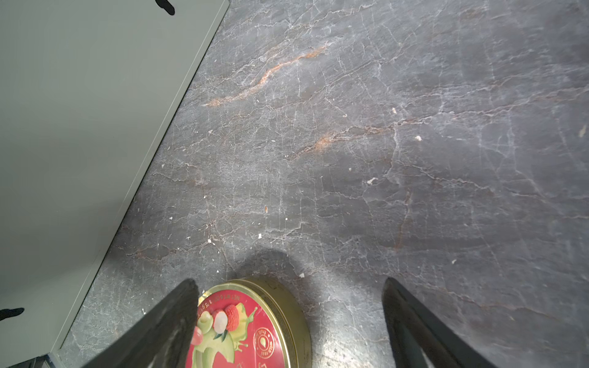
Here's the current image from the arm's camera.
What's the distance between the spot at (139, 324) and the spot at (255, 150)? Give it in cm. ~17.7 centimetres
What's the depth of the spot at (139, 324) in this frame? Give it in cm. Depth: 6.7 centimetres.
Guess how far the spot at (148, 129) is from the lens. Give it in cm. That's 30.8 centimetres.
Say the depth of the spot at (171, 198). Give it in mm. Its depth is about 269 millimetres.
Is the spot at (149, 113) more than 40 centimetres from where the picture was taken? nope
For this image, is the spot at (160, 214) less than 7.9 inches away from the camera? nope
